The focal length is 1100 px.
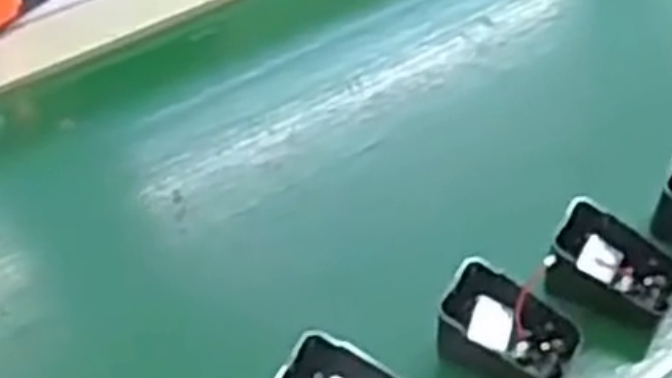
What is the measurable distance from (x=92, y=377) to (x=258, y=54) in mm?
235

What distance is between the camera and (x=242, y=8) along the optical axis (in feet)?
2.501

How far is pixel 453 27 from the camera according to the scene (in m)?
0.751

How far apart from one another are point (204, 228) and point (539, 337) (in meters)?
0.208

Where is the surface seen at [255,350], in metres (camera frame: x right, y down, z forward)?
(-0.047, 0.094, 0.642)

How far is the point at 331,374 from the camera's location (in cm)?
50.6

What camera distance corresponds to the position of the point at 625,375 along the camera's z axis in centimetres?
54.4

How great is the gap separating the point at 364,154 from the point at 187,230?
115 mm

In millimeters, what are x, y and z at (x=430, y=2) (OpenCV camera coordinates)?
(67, -129, 775)

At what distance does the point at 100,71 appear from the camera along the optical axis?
0.715 meters

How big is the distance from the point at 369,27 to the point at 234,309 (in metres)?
0.226

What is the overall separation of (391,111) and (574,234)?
6.73 inches

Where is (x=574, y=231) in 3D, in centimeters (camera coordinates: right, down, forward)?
(12.4, 2.2, 56.5)

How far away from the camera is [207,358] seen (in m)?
0.644

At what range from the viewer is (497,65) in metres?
0.722

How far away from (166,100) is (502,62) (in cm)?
21.8

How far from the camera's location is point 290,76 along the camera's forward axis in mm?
716

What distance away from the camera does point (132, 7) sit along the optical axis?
76.7cm
